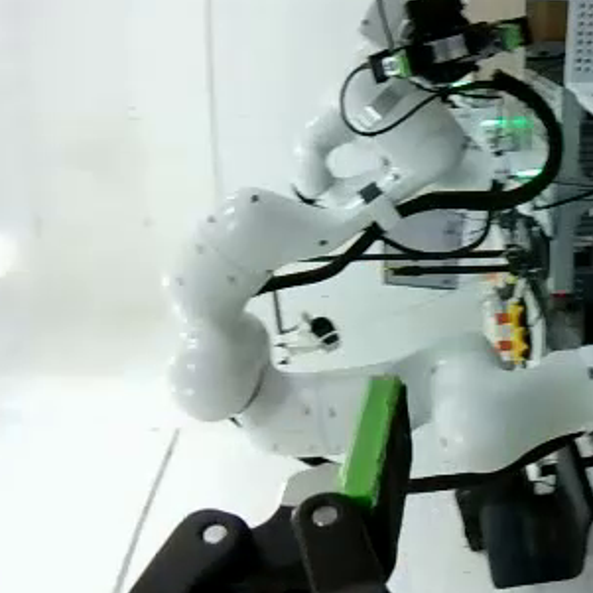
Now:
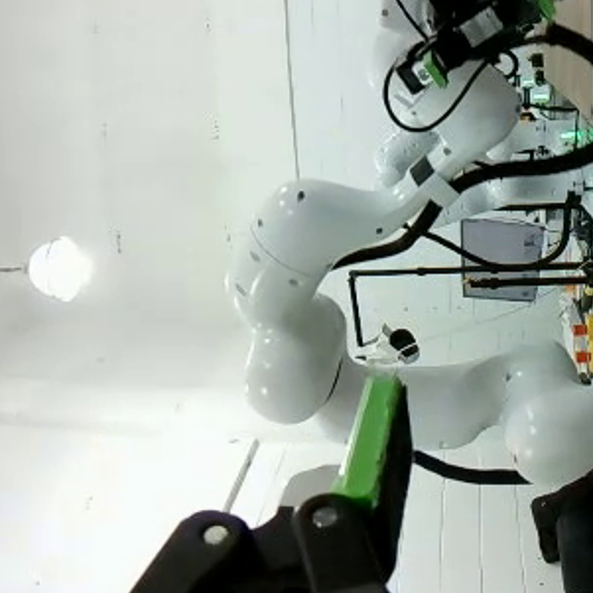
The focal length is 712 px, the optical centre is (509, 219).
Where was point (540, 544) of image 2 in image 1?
[466, 533]
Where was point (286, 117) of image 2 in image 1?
[206, 101]
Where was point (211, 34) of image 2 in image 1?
[133, 16]
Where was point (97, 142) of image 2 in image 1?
[16, 126]
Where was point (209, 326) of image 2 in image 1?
[128, 314]
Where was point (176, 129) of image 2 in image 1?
[95, 112]
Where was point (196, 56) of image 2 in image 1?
[117, 38]
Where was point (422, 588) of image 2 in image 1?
hidden
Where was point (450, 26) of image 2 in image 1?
moved
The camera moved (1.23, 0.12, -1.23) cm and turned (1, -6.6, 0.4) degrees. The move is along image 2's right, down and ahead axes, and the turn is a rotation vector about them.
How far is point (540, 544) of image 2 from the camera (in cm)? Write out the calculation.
Match in image 1: (466, 533)
Lens distortion: too large to triangulate
Estimated depth: about 286.4 cm
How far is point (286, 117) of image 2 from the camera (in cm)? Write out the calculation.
Match in image 1: (206, 101)
Lens distortion: too large to triangulate
Estimated depth: about 402.1 cm
